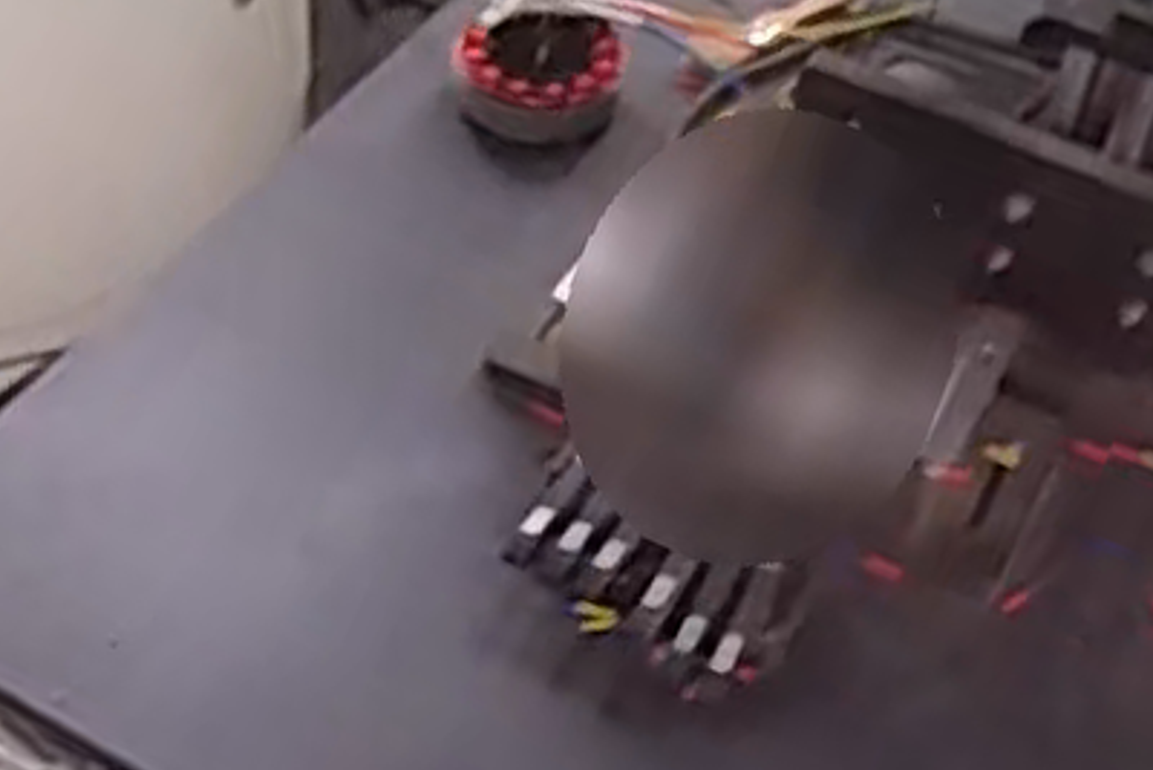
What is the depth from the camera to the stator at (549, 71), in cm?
97.2
